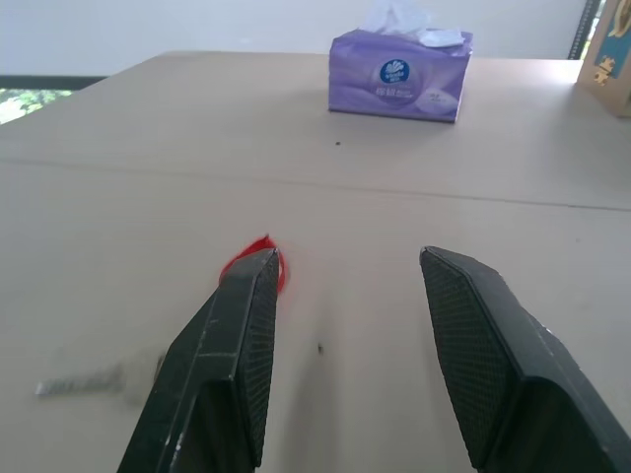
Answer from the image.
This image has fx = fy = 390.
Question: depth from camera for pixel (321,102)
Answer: 402 mm.

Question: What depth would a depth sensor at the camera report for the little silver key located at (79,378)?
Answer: Its depth is about 140 mm.

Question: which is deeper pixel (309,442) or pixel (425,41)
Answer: My answer is pixel (425,41).

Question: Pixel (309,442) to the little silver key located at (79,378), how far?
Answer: Around 87 mm.

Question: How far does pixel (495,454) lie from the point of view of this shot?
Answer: Around 65 mm.

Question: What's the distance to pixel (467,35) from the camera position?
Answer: Depth: 351 mm.

